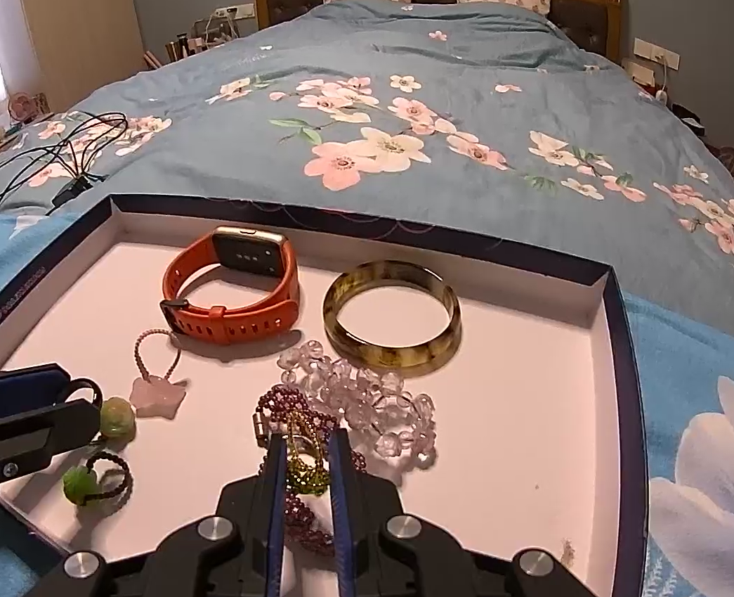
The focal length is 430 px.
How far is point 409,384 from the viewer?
0.561ft

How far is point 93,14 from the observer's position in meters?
1.768

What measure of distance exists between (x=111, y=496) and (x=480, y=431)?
0.140 metres

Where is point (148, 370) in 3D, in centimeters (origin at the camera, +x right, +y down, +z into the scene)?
(-9.7, 3.1, 17.3)

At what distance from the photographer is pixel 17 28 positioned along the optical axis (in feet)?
4.607

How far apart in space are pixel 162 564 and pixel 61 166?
84.7 centimetres

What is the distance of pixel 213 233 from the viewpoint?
0.211 meters

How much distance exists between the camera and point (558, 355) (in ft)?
0.601

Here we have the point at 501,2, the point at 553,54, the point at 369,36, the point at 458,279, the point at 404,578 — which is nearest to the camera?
the point at 404,578

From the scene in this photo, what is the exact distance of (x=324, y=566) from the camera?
11.6 cm

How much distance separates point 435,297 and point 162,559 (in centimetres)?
17.0

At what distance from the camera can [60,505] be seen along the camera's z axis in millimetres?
121

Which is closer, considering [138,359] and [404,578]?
[404,578]

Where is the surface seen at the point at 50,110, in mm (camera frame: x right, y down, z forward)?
(-1694, -1121, 1758)

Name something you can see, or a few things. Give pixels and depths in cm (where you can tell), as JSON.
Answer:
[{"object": "orange watch", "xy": [232, 290], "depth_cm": 21.3}, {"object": "black ring", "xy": [116, 417]}, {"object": "clear bead bracelet", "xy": [372, 394]}, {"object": "shallow white tray", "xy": [512, 473], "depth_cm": 14.2}, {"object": "brown bangle", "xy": [389, 318]}, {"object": "floral duvet", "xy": [372, 100], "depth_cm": 64.6}]

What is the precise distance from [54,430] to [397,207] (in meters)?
0.346

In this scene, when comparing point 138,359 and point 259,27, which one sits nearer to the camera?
point 138,359

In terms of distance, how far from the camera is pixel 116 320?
0.197 meters
